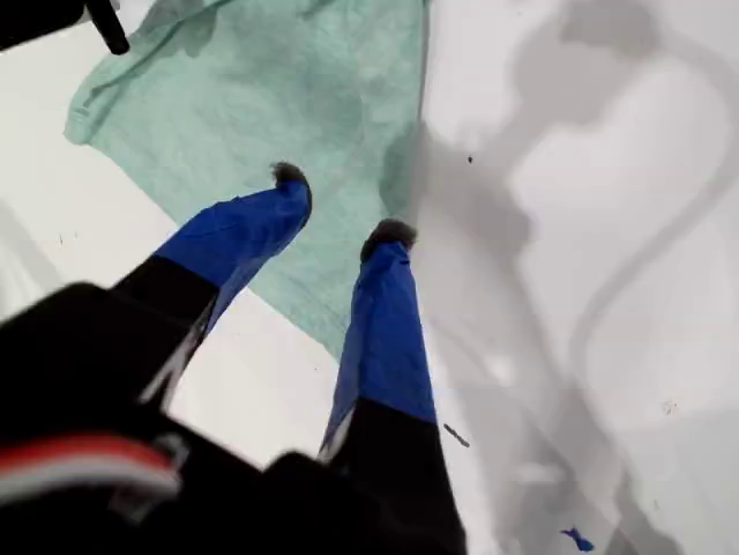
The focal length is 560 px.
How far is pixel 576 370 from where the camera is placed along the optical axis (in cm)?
25.8

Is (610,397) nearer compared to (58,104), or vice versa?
(610,397)

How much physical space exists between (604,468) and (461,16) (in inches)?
8.31

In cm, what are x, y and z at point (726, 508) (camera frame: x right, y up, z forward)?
(15.3, -9.7, 24.1)

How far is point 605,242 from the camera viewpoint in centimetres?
23.9

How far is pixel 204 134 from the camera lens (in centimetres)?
34.6

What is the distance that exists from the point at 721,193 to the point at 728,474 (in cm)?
11.7

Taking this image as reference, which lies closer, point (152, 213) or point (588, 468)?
point (588, 468)

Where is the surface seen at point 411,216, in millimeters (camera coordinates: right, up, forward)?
(23, 30, 280)

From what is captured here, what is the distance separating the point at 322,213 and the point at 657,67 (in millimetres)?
170

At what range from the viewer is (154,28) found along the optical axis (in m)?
0.34

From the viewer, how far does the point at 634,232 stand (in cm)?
23.3

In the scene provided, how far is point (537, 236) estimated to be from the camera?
0.25m

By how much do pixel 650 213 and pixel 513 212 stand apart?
0.180 ft

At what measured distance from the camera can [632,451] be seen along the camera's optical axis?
0.26 m

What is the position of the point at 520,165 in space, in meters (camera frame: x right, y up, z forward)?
(0.068, 0.049, 0.248)

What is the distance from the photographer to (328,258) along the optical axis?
0.32 meters

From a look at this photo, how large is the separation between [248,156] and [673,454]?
0.26 m

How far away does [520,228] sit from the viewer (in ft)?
0.84

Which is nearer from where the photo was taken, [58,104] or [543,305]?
[543,305]

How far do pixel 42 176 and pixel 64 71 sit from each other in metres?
0.10
